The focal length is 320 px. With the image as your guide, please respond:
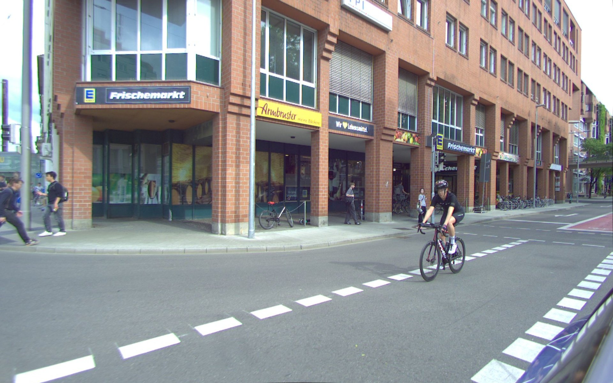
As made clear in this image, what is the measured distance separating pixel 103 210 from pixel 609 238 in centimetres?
1861

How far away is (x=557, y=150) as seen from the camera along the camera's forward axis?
35127 mm

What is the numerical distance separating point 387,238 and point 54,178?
10214 millimetres

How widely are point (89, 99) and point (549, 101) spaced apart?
125 ft

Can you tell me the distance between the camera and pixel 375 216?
14455 mm

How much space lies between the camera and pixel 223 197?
9.69 meters

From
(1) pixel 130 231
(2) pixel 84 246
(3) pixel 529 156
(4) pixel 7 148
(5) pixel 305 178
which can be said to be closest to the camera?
(2) pixel 84 246

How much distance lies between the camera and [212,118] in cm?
1009

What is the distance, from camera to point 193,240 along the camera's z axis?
28.2 feet

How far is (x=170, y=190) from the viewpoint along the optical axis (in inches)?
489

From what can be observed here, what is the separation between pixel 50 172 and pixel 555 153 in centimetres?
4396

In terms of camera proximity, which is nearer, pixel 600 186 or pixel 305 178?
pixel 305 178

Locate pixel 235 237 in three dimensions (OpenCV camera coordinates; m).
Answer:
(-1.93, 1.39, 9.14)

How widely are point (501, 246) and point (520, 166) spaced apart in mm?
23507

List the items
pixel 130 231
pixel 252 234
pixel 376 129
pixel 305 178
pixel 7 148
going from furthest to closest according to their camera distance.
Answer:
pixel 7 148 > pixel 305 178 > pixel 376 129 > pixel 130 231 > pixel 252 234

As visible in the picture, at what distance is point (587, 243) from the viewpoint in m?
9.31

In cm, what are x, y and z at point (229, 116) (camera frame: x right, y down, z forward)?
(-220, -207, 953)

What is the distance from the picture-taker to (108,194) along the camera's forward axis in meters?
12.7

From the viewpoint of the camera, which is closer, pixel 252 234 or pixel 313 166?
pixel 252 234

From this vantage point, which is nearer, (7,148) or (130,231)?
(130,231)

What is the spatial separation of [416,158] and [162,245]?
44.7ft

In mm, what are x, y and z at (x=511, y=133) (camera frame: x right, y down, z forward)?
(18965, -4745, 28715)

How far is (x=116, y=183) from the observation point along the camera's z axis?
12977mm
